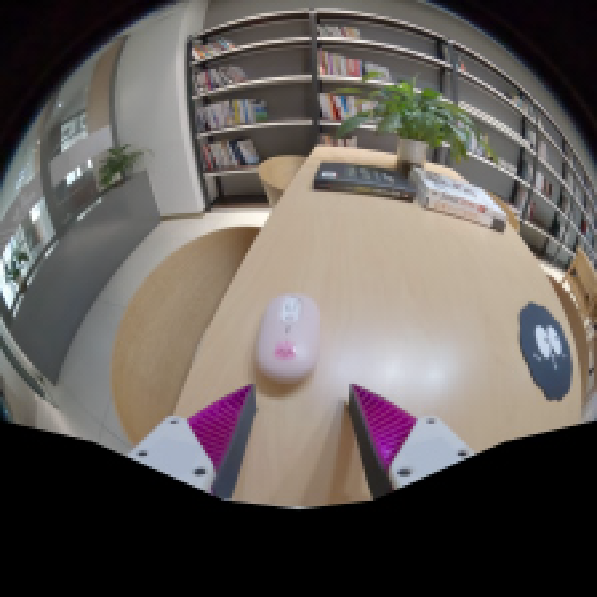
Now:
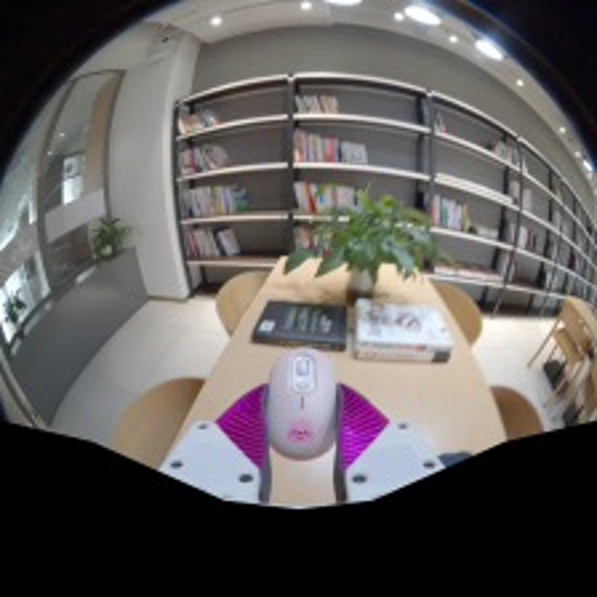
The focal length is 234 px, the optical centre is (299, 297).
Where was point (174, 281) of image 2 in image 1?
[190, 195]
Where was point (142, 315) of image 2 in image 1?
[156, 236]
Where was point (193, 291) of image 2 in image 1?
[209, 205]
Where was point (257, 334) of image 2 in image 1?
[319, 180]
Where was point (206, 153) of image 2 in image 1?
[223, 72]
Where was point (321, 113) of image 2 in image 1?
[344, 37]
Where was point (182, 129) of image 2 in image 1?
[196, 55]
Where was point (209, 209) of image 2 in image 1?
[227, 121]
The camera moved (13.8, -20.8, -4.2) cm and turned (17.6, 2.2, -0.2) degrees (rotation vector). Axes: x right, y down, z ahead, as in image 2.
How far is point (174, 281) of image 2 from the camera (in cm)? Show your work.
Same point in image 1: (190, 195)
Lens distortion: too large to triangulate
Estimated depth ≈ 219.1 cm
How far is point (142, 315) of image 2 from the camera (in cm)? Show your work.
Same point in image 1: (156, 236)
Lens distortion: too large to triangulate
Estimated depth ≈ 210.5 cm
